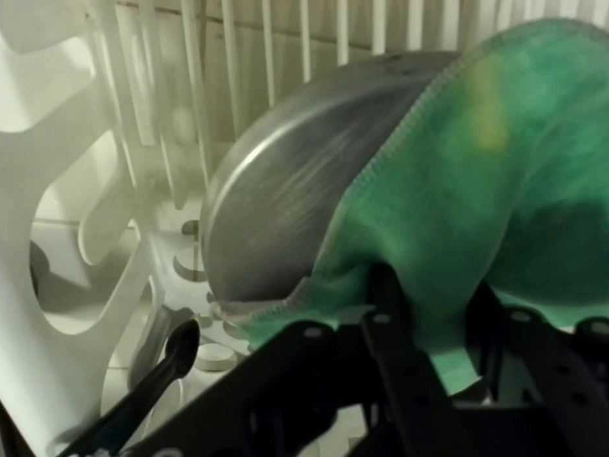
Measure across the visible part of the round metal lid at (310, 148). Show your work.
Actual size ≈ 10.2 cm
Edges: (213, 293), (373, 57)
Apparent size = √((373 - 213)² + (293 - 57)²) = 285 px
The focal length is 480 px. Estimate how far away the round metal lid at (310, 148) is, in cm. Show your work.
Depth = focal length · actual size / apparent size = 480 · 10.2 / 285 = 17.2 cm
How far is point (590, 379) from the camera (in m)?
0.095
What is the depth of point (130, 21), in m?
0.201
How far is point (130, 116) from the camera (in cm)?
22.0
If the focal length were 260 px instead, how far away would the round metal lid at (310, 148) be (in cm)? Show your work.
Depth = focal length · actual size / apparent size = 260 · 10.2 / 285 = 9.3 cm
